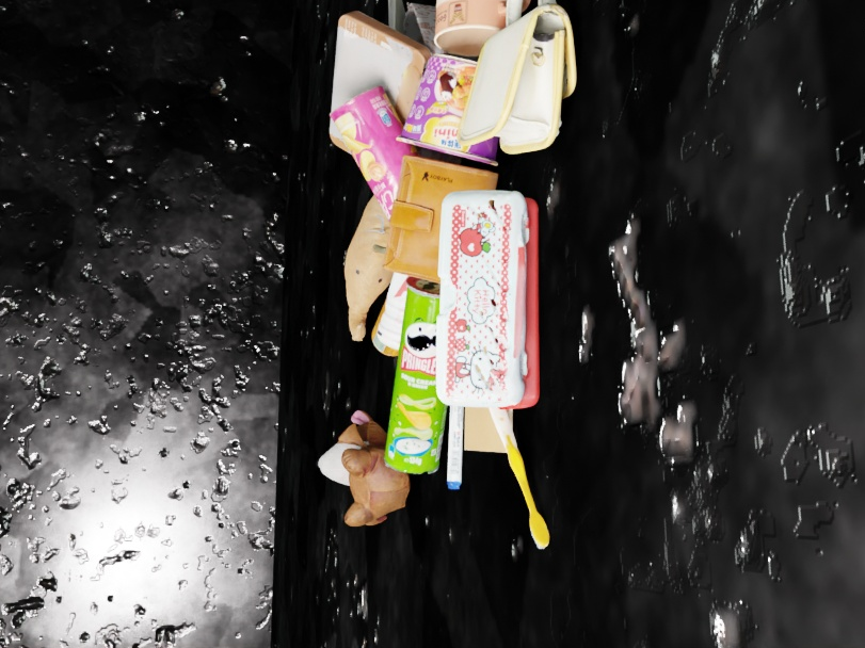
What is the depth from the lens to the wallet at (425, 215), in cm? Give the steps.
Opposite edges: (450, 163), (422, 279)
Actual size across the line of sight ≈ 13.0 cm
Size in pixels = √((450 − 422)² + (279 − 163)²) = 119 px
Focal length ≈ 980 px
Depth = focal length × actual size / size in pixels = 980 × 13.0 / 119 = 107.1 cm
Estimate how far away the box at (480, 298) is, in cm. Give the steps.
Opposite edges: (487, 190), (487, 408)
Actual size across the line of sight ≈ 20.4 cm
Size in pixels = 408 − 190 = 218 px
Depth = focal length × actual size / size in pixels = 980 × 20.4 / 218 = 91.7 cm
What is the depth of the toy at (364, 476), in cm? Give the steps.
Opposite edges: (353, 414), (402, 508)
Actual size across the line of sight ≈ 15.3 cm
Size in pixels = √((402 − 353)² + (508 − 414)²) = 106 px
Depth = focal length × actual size / size in pixels = 980 × 15.3 / 106 = 141.5 cm
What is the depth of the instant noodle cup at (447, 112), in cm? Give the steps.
Opposite edges: (398, 138), (497, 164)
Actual size across the line of sight ≈ 10.8 cm
Size in pixels = √((497 − 398)² + (164 − 138)²) = 102 px
Depth = focal length × actual size / size in pixels = 980 × 10.8 / 102 = 103.8 cm
